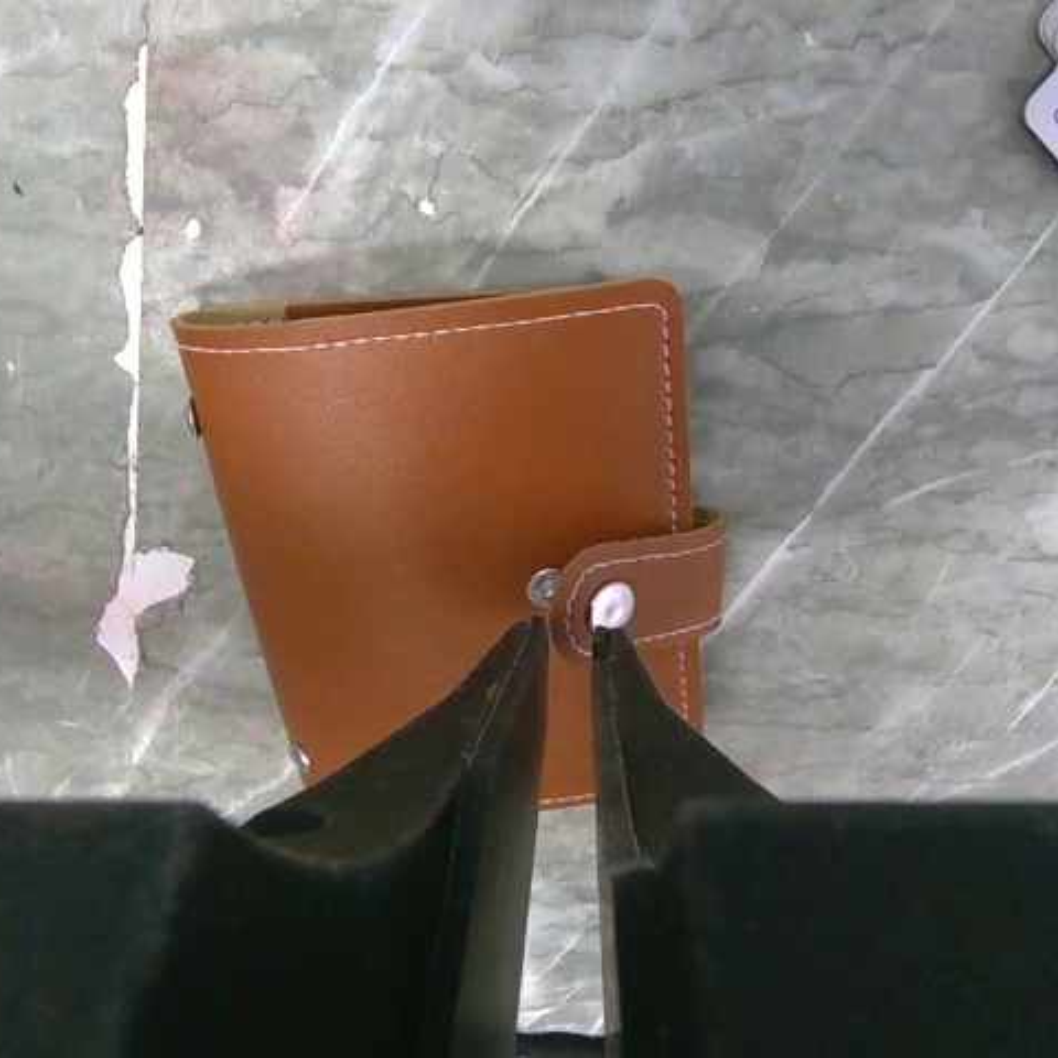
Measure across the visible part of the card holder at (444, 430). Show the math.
Physical size ~ 8.2 cm
Opposite edges: (238, 564), (724, 534)
Size in pixels = sqrt((724 - 238)**2 + (564 - 534)**2) = 487 px
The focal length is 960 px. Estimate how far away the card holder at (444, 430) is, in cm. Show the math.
Distance = focal length * physical size / size in pixels = 960 * 8.2 / 487 = 16.2 cm
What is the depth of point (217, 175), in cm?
14.5
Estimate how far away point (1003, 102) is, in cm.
15.3
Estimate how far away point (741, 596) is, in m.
0.193
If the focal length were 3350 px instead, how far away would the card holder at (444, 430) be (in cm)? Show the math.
Distance = focal length * physical size / size in pixels = 3350 * 8.2 / 487 = 56.4 cm
